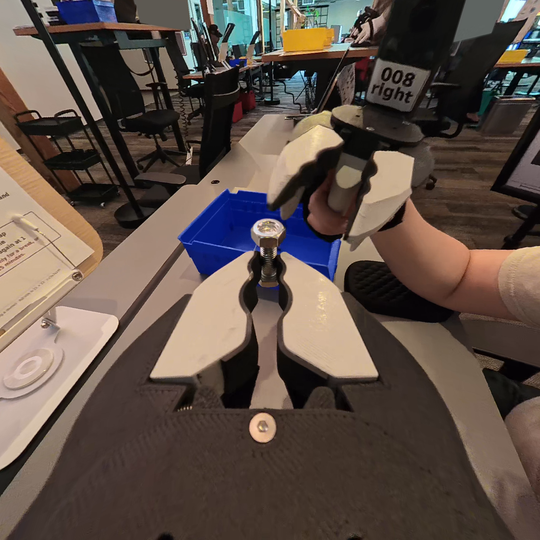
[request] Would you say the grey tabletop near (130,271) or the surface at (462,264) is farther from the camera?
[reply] the grey tabletop near (130,271)
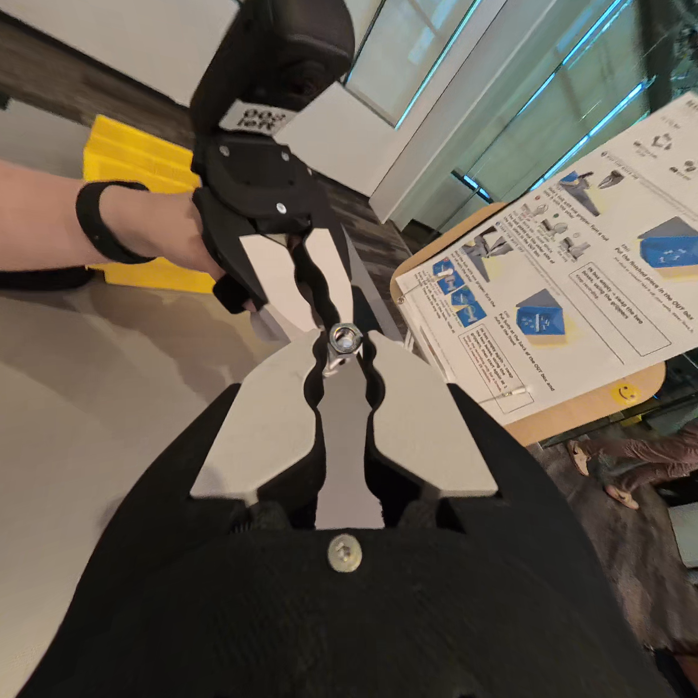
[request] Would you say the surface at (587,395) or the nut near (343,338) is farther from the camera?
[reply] the surface at (587,395)
